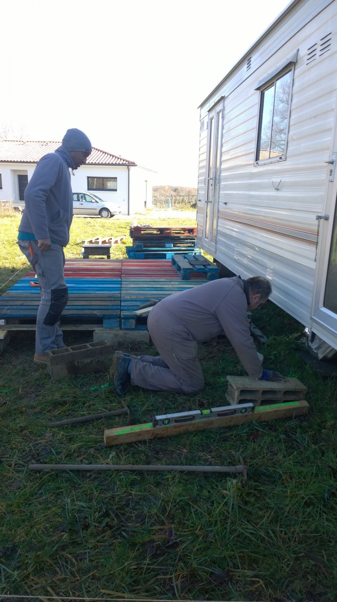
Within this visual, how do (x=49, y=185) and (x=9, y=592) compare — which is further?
(x=49, y=185)

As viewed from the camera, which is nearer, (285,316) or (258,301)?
(258,301)

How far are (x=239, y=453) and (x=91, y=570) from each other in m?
1.19

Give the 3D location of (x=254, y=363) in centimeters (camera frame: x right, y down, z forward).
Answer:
(67, 48, 339)

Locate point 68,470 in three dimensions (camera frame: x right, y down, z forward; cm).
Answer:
(-61, 104, 271)

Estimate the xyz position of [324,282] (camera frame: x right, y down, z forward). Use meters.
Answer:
(1.20, -0.14, 3.38)

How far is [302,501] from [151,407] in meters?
1.38

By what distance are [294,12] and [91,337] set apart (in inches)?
153

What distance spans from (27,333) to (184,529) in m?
3.48

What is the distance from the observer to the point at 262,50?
16.3 feet

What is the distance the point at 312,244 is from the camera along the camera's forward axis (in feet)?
11.8

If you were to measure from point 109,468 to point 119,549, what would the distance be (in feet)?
1.96

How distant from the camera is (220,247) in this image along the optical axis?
726 cm

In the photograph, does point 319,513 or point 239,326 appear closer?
point 319,513

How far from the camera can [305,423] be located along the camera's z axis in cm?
321

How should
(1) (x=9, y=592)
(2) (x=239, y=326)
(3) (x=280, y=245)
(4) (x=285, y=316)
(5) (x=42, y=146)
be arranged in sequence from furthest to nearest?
(5) (x=42, y=146) → (4) (x=285, y=316) → (3) (x=280, y=245) → (2) (x=239, y=326) → (1) (x=9, y=592)

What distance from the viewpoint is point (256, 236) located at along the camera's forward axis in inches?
204

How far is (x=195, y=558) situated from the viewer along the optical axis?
2.11 metres

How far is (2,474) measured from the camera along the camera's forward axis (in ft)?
8.83

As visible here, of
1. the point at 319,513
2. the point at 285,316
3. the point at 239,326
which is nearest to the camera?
the point at 319,513

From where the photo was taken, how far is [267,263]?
4.81 m

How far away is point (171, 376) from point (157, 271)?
3.67 metres

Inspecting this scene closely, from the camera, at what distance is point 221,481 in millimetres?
2648
